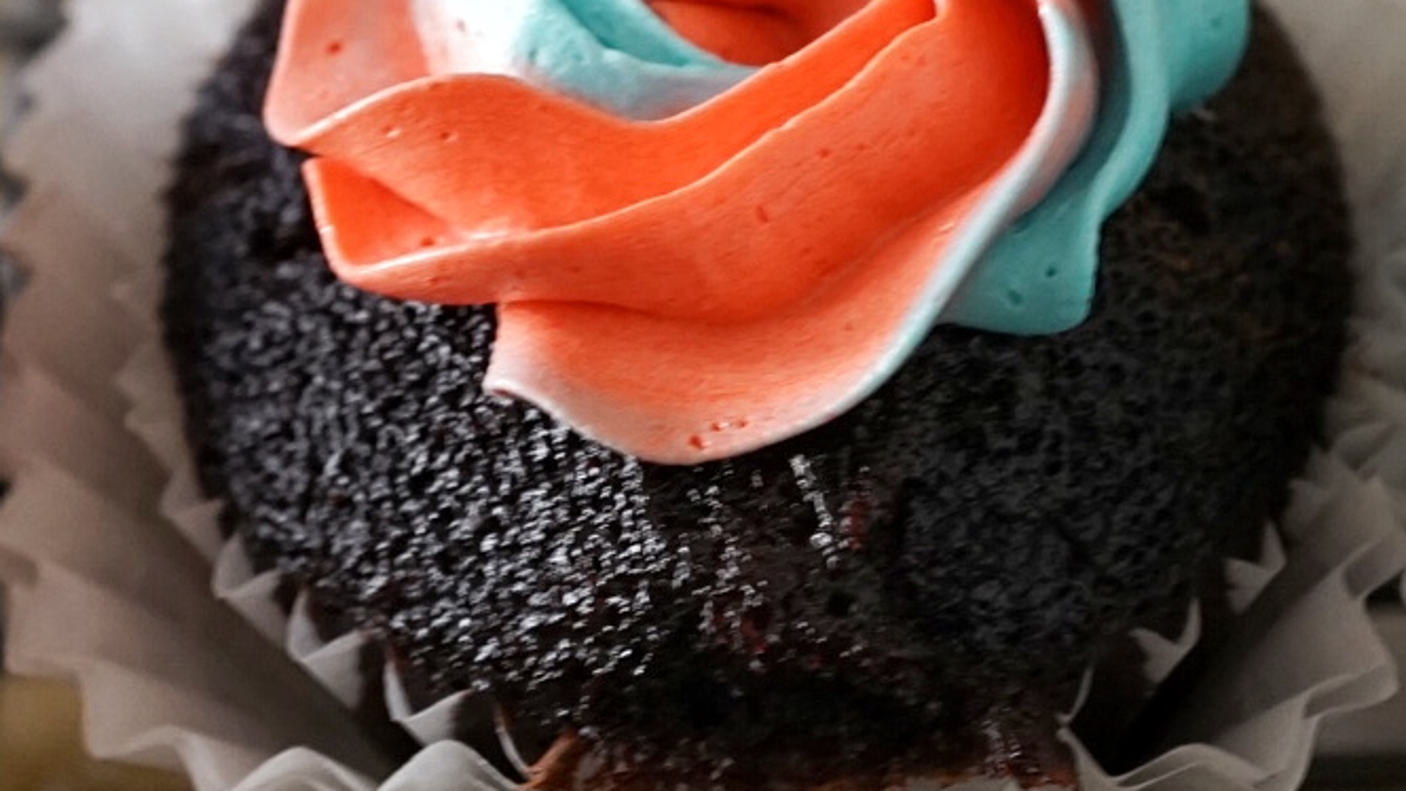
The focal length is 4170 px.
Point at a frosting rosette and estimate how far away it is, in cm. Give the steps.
Location: (751, 94)
Edge pixels: (307, 176), (1246, 5)
Span in pixels = sqrt((1246 - 307)**2 + (176 - 5)**2) = 954 px
Physical span ~ 4.6 cm
Distance from the camera = focal length * physical span / span in pixels = 4170 * 4.6 / 954 = 20.1 cm
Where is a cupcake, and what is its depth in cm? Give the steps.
Location: (747, 538)
Edge pixels: (5, 390), (1388, 366)
Span in pixels = sqrt((1388 - 5)**2 + (390 - 366)**2) = 1383 px
Physical span ~ 7.0 cm
Distance from the camera = focal length * physical span / span in pixels = 4170 * 7.0 / 1383 = 21.1 cm
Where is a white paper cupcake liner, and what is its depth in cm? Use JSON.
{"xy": [204, 603], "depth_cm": 22.5}
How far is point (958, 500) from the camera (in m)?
0.202
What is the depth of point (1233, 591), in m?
0.215
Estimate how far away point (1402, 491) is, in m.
0.217
